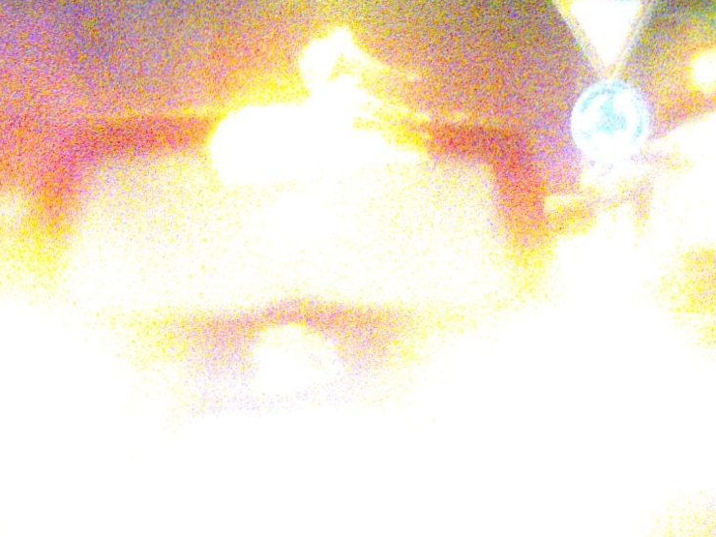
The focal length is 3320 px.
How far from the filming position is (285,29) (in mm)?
9801

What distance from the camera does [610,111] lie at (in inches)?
1043

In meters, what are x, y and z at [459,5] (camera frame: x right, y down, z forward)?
(0.81, -2.09, 26.54)

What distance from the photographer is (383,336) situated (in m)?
9.82

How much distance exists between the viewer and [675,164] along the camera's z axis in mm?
26567

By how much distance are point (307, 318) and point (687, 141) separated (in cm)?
1696

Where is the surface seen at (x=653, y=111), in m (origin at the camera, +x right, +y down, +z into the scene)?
(2.36, -1.25, 26.52)

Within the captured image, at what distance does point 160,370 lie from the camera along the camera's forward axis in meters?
9.85

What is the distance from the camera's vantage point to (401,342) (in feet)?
32.4

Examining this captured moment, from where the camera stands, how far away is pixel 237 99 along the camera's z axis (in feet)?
32.2

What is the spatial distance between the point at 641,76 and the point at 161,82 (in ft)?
55.4

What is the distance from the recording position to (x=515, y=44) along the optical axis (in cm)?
2658

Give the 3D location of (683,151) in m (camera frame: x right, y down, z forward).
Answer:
(2.61, -0.93, 26.52)

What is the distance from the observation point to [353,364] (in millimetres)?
9860
